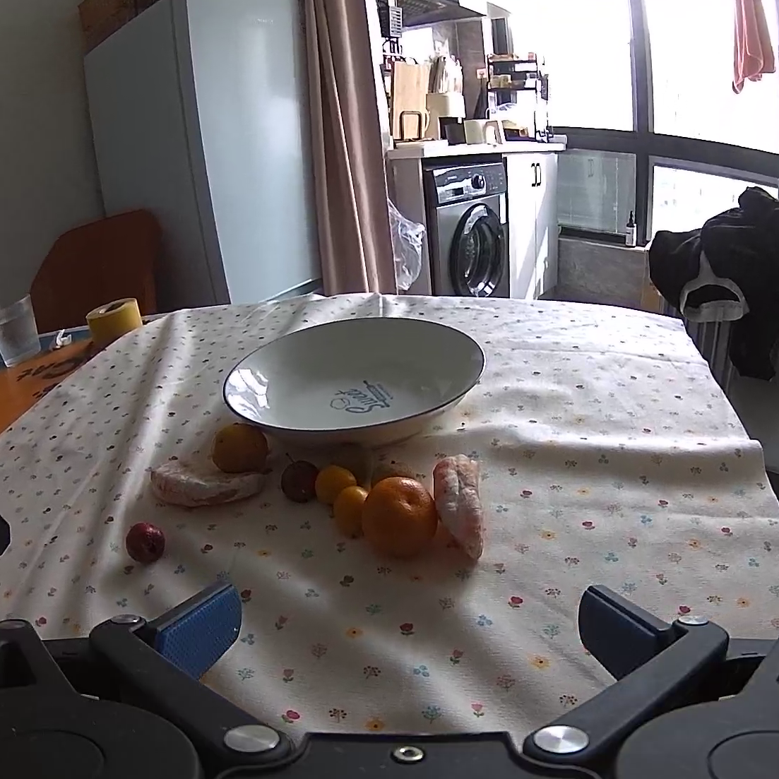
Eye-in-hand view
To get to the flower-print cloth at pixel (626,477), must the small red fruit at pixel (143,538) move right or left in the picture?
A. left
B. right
B

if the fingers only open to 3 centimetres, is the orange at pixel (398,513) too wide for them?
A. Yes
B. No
A

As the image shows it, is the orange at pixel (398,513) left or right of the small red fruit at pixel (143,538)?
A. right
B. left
A

